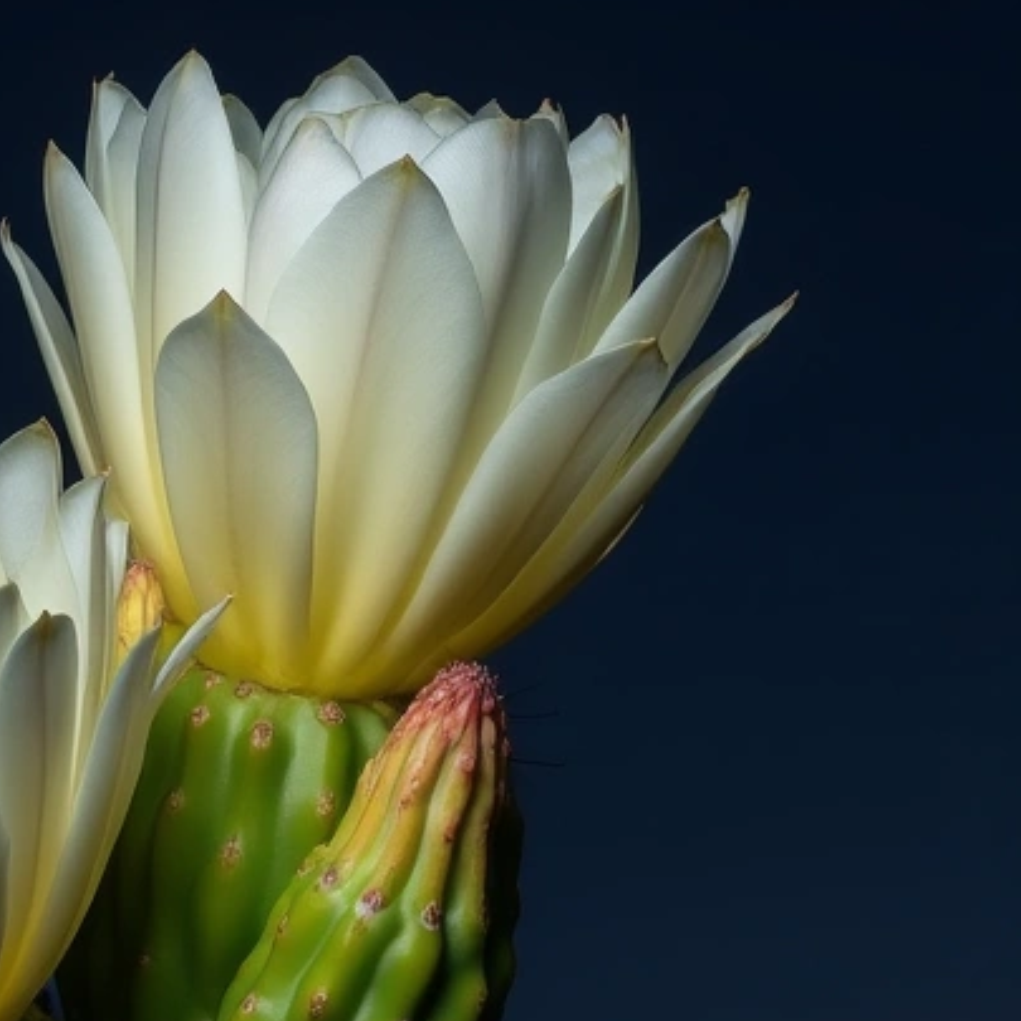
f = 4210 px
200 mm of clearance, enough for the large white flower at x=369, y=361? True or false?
true
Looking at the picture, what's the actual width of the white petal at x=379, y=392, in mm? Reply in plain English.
It measures about 26 mm.
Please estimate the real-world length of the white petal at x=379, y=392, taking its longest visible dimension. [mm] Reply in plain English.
That's around 79 mm.
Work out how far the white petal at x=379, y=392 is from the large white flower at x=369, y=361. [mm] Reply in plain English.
Straight line: 5 mm.
